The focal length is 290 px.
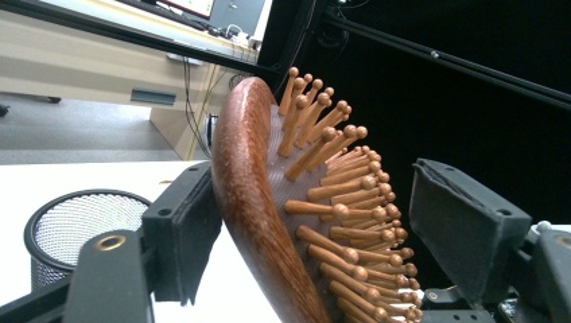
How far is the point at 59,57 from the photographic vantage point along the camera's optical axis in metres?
1.125

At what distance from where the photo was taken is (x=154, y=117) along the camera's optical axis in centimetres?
198.6

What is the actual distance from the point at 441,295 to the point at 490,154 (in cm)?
104.5

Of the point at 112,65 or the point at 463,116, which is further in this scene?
the point at 112,65

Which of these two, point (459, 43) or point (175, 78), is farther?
point (175, 78)

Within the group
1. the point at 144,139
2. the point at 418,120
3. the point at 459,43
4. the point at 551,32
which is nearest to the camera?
the point at 551,32

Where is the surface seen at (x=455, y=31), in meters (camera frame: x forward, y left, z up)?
(1.054, -0.617, 0.473)

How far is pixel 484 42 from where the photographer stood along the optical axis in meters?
0.998

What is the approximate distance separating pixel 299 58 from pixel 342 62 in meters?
0.211

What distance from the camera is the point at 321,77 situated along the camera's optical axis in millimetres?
1492

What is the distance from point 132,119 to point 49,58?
85.5cm

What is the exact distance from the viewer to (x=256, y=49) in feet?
5.488

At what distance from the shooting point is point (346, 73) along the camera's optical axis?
1408mm

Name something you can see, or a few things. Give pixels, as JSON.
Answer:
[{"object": "mesh cup", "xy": [74, 228]}]

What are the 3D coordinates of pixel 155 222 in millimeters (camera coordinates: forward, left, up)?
(65, 29, -14)

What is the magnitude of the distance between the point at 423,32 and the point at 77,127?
179.2 centimetres

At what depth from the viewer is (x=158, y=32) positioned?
126.0 cm

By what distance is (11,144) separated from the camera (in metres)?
1.298
